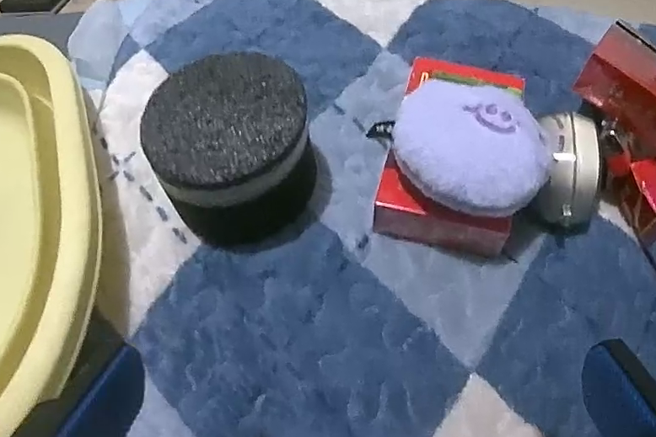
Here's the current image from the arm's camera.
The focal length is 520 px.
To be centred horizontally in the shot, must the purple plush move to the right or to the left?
left

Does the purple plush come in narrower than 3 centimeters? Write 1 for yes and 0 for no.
0

